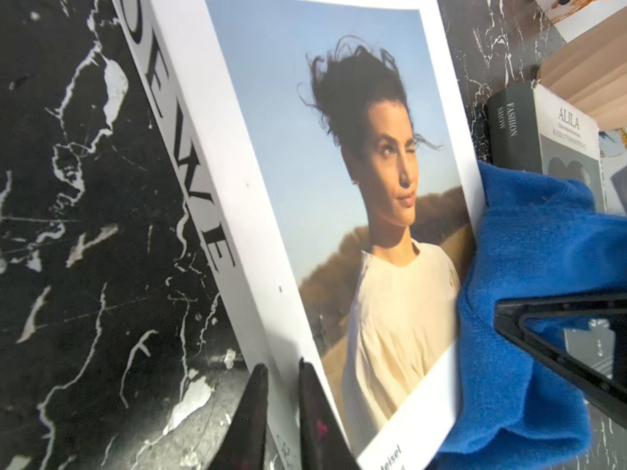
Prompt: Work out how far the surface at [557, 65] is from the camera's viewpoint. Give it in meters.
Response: About 0.374 meters.

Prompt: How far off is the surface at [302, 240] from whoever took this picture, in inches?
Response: About 4.5 inches.

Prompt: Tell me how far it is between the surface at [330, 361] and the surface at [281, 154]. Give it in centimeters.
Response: About 9.1 centimeters.

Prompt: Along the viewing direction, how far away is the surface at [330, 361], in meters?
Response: About 0.124 meters.

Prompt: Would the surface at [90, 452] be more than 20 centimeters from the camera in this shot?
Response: No.

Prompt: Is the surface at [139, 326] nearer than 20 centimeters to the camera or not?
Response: Yes.

